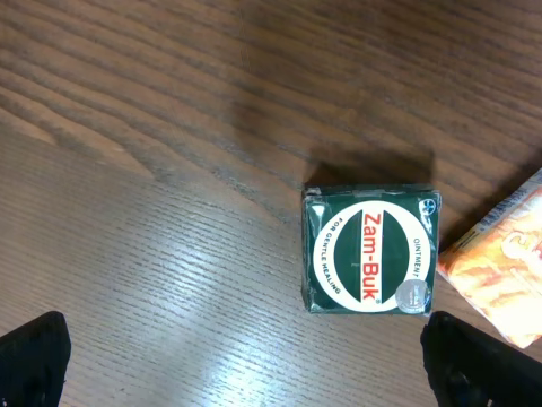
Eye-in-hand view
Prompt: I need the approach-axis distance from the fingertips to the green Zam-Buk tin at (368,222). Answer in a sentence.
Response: Counting only the direction the gripper points, the green Zam-Buk tin at (368,222) is ahead of the jaw tips by 8.0 cm.

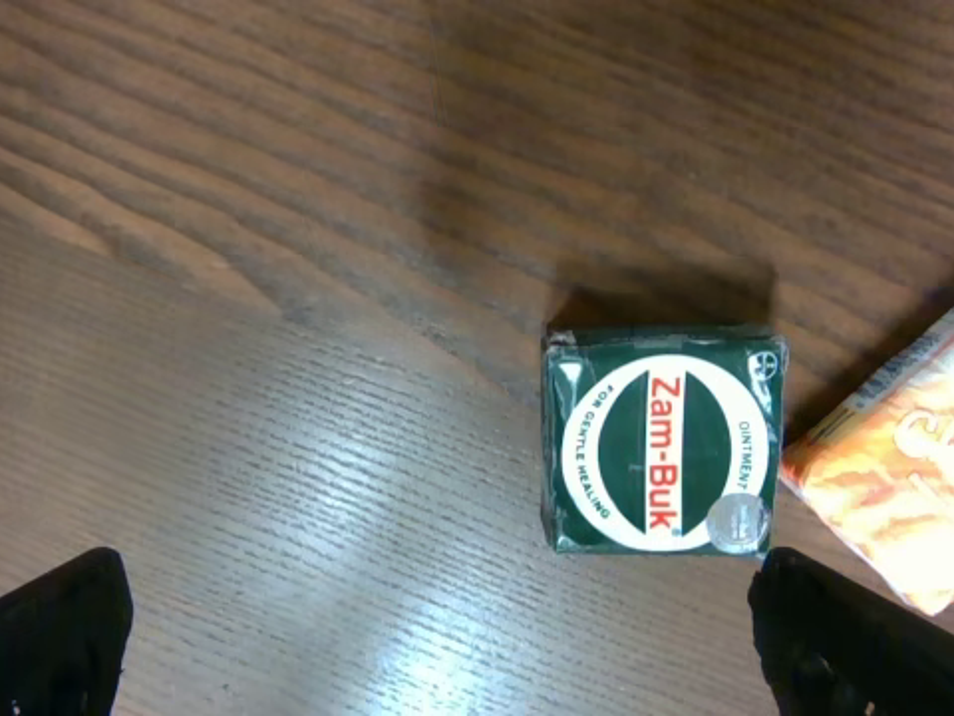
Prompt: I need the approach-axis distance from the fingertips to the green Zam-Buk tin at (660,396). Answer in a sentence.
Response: Counting only the direction the gripper points, the green Zam-Buk tin at (660,396) is ahead of the jaw tips by 7.9 cm.

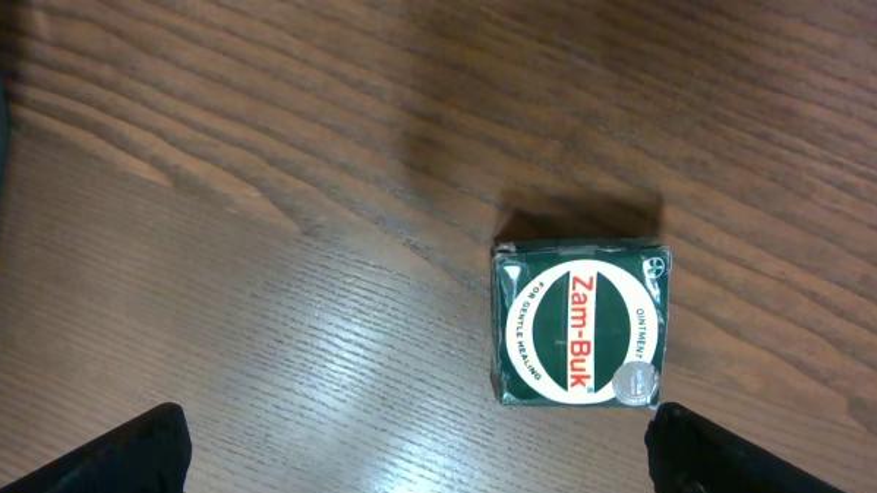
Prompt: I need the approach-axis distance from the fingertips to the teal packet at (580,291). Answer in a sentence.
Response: Counting only the direction the gripper points, the teal packet at (580,291) is ahead of the jaw tips by 8.1 cm.

